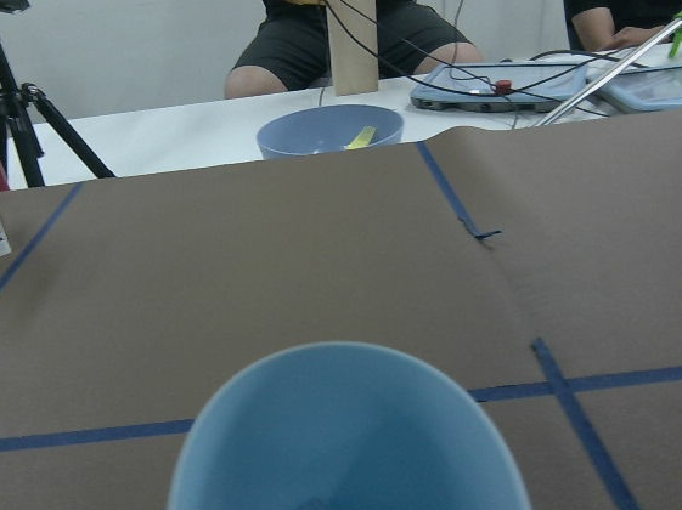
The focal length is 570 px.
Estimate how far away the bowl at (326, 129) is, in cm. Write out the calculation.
Physical span ≈ 19.7 cm
Edge pixels: (256, 137), (402, 120)
Apparent span = √((402 − 256)² + (137 − 120)²) = 147 px
Distance from the camera = focal length × physical span ÷ apparent span = 570 × 19.7 ÷ 147 = 76.4 cm
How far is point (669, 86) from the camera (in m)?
0.95
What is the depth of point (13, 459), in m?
0.32
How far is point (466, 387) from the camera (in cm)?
32.3
